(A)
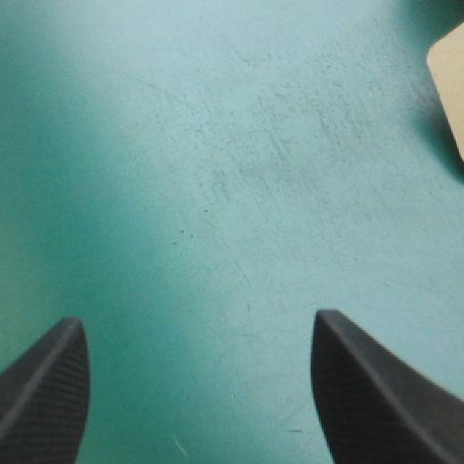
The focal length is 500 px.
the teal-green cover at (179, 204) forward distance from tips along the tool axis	34.9 centimetres
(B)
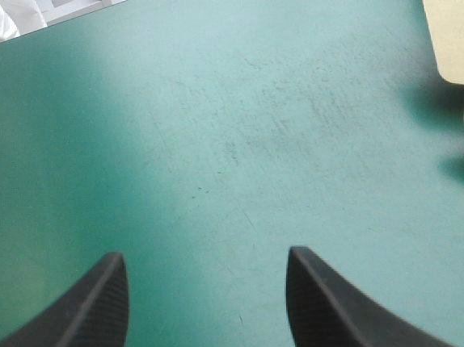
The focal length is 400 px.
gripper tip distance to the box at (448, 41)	44.4 centimetres
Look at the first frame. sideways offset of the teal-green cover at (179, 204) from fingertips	1.3 centimetres left
